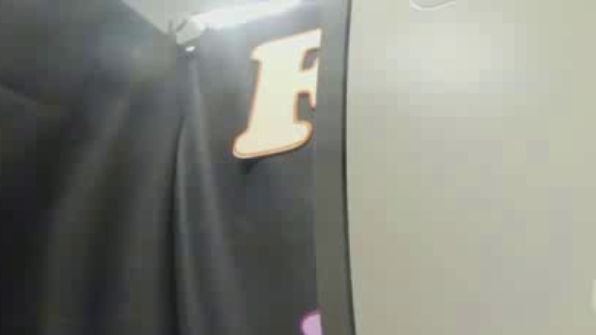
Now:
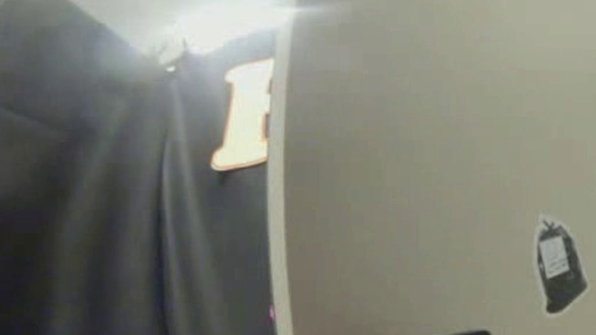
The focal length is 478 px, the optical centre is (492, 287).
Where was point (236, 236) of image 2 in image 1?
[261, 233]
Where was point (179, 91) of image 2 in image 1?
[198, 66]
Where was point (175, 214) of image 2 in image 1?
[190, 206]
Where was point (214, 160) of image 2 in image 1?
[237, 146]
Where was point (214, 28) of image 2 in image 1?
[239, 0]
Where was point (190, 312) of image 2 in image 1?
[207, 320]
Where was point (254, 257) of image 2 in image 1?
[282, 257]
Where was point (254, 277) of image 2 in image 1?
[282, 281]
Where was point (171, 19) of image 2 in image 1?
out of view
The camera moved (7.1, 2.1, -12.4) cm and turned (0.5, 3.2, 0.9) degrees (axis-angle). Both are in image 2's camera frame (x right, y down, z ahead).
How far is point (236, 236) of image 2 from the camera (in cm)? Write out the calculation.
Same point in image 1: (261, 233)
Lens distortion: too large to triangulate
Depth ≈ 82.8 cm
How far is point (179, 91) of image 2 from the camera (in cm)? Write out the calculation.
Same point in image 1: (198, 66)
Lens distortion: too large to triangulate
Depth ≈ 87.2 cm
